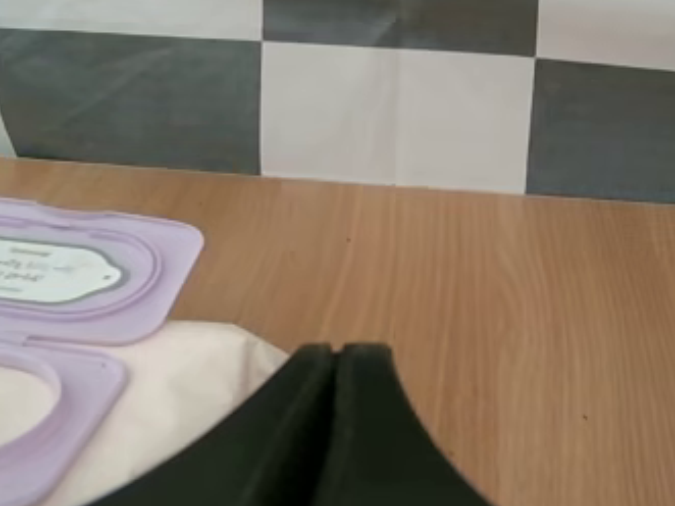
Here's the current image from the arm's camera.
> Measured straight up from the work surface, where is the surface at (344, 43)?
3.2 in
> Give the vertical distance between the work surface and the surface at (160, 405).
2.6 in
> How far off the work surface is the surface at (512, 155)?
0.8 in
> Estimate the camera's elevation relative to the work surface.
9.3 in
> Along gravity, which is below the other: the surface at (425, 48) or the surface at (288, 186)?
the surface at (288, 186)
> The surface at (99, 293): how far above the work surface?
2.7 in
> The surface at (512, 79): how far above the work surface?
2.7 in
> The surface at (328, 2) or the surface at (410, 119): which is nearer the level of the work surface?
the surface at (410, 119)
